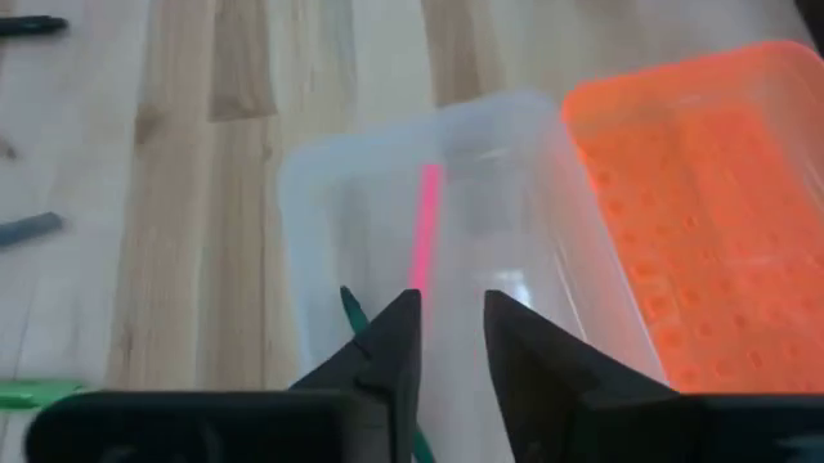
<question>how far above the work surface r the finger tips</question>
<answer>9.6 cm.</answer>
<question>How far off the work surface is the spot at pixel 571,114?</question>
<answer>1.8 cm.</answer>
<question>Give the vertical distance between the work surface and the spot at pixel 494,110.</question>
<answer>3.4 cm.</answer>
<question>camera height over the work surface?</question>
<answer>20.6 cm.</answer>
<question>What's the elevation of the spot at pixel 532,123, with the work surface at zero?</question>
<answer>2.4 cm.</answer>
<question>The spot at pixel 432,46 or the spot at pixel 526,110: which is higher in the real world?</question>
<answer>The spot at pixel 526,110.</answer>
